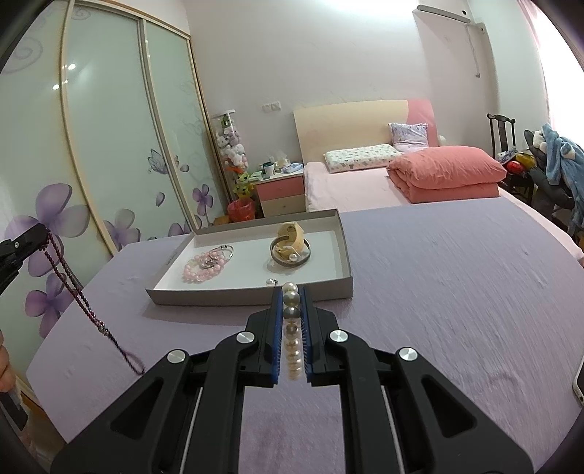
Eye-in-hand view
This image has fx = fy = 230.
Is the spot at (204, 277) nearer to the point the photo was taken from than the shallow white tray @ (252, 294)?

No.

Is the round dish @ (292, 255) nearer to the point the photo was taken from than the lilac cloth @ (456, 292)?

No.

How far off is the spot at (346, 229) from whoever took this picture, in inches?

17 in.

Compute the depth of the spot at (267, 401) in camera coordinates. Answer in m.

0.17 m.

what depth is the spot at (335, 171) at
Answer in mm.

1771 mm.

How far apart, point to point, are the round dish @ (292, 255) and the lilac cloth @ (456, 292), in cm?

25 cm.

